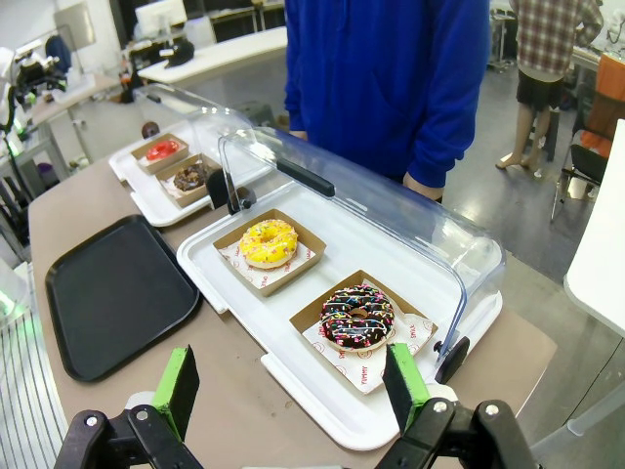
does the camera sit more than 2000 millimeters from the spot at [46, 202]
Return a boolean. False
does the camera sit more than 800 millimeters from the spot at [377, 441]
Return a boolean. False
does the camera sit more than 860 millimeters from the spot at [194, 454]
Return a boolean. False
does the camera sit more than 1200 millimeters from the spot at [158, 274]
Return a boolean. False
